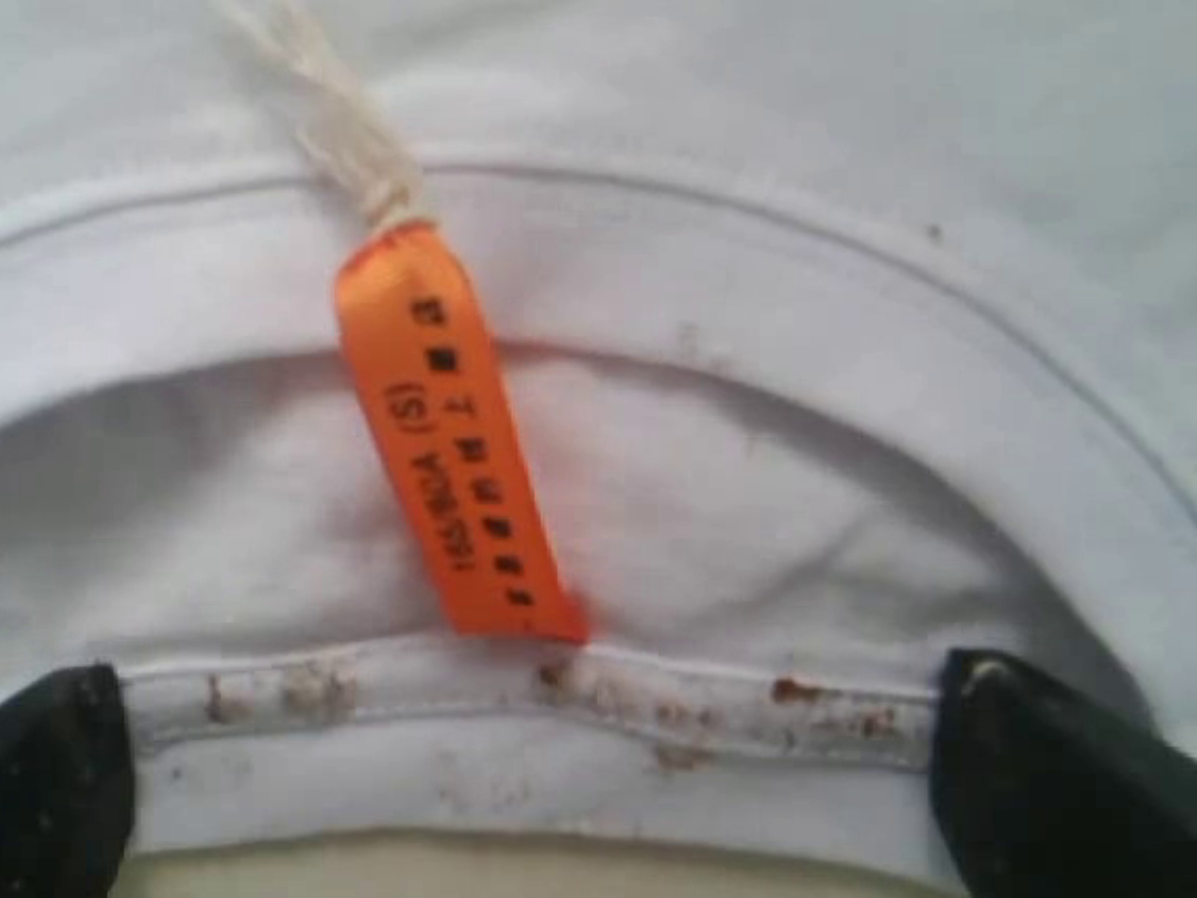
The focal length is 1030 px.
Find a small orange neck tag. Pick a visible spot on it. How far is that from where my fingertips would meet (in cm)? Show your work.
Where the fingertips would meet: pixel (534, 734), depth ~ 12.0 cm
Small orange neck tag: pixel (419, 348), depth ~ 9.7 cm
Forward = object depth - fingertip depth = 9.7 - 12.0 = -2.3 cm
Right of the fingertips ~ -1.1 cm
Down from the fingertips ~ -4.2 cm
Total distance = sqrt(forward**2 + right**2 + down**2) = sqrt((-2.3)**2 + (-1.1)**2 + (-4.2)**2) = 4.9 cm
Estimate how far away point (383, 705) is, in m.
0.12
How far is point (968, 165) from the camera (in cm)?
10.9
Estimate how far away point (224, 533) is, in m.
0.11
